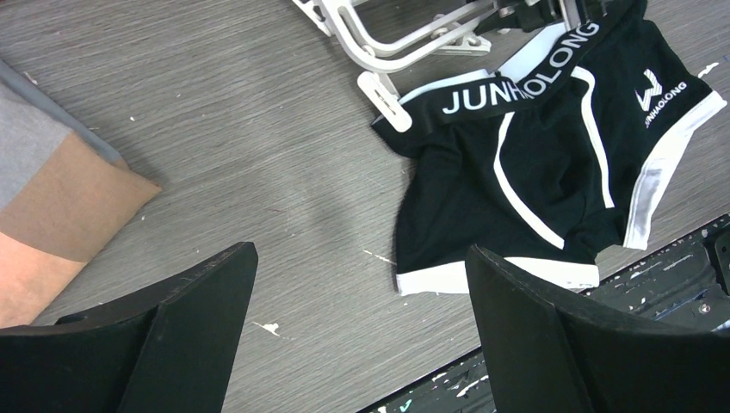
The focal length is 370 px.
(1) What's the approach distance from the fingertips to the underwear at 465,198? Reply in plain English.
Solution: 13.0cm forward.
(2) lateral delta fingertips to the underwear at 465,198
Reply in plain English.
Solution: Around 8.9cm right.
